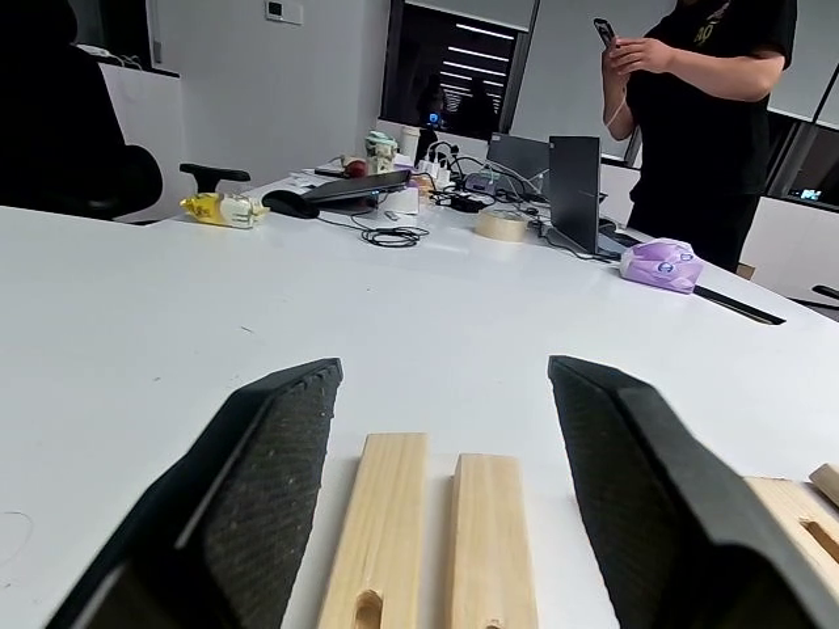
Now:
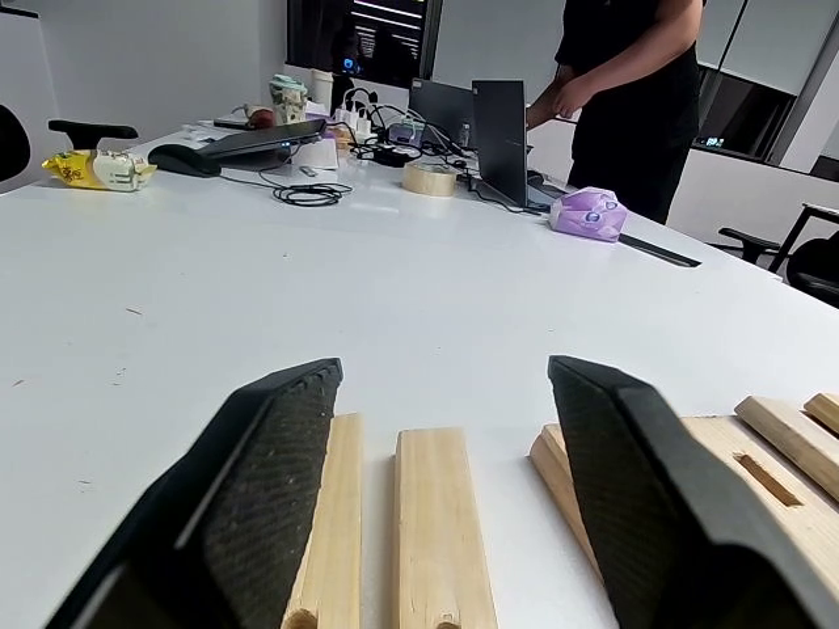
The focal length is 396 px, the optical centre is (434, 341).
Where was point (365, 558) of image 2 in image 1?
[422, 562]
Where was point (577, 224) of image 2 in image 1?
[649, 274]
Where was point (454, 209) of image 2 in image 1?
[523, 253]
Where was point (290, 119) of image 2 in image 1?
[380, 170]
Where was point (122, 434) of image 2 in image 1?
hidden
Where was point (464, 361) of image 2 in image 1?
[524, 398]
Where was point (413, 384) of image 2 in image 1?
[474, 414]
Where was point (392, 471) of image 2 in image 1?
[451, 488]
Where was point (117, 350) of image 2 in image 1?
[232, 360]
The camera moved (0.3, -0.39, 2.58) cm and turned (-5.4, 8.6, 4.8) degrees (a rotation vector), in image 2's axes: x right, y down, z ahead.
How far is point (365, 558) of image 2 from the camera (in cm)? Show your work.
Match in image 1: (422, 562)
Lens distortion: small
With the camera's turn undone = (422, 562) rotated by (5.4, -8.6, -4.8) degrees = (380, 520)
Disparity in y = 520 − 558 = -38 px
Pixels from centre = 520 − 341 = 179 px
Depth = (focal length × move down − pixels from centre × move ahead) / disparity = (396 × (-0.39) − 179 × 2.58) / (-38) = (-154.44 − 461.82) / (-38) = -616.26 / (-38) = 16.2 cm
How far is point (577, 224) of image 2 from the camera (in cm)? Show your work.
Match in image 1: (649, 274)
Lens distortion: small
With the camera's turn undone = (649, 274) rotated by (5.4, -8.6, -4.8) degrees = (574, 226)
Disparity in x = 574 − 577 = -3 px, too small to triangulate
Depth ≈ 71.1 cm
